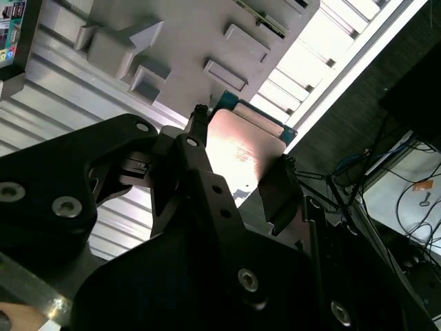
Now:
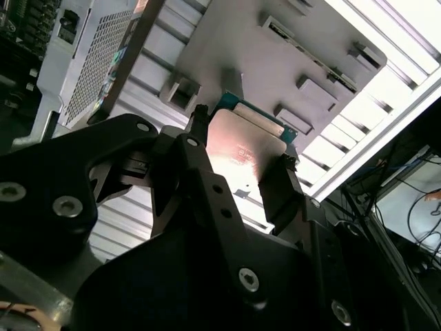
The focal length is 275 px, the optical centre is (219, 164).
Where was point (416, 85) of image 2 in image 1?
[357, 34]
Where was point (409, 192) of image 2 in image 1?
[397, 182]
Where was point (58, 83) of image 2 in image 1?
out of view
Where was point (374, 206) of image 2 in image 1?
[360, 196]
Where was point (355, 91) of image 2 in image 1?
[287, 38]
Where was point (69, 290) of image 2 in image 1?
on the gripper
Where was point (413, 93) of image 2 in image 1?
[354, 43]
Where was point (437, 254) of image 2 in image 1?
[428, 247]
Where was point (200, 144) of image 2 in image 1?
on the gripper
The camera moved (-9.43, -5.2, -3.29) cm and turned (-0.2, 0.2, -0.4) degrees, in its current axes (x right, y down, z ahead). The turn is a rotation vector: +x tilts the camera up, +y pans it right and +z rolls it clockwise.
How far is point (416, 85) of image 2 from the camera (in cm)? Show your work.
Match in image 1: (357, 34)
Lens distortion: small
Without the rotation = (357, 34) rotated by (0.2, -0.2, 0.4) degrees = (357, 34)
Disparity in x = 357 − 416 = -59 px
Pixels from centre = 357 − 219 = 138 px
Depth = (focal length × move right − pixels from centre × move ahead) / disparity = (275 × (-9.43) − 138 × (-3.29)) / (-59) = (-2593.25 − (-454.02)) / (-59) = -2139.23 / (-59) = 36.3 cm
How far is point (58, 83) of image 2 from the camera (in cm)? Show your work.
Match in image 1: out of view, so can't triangulate
Depth by eye ≈ 19.1 cm
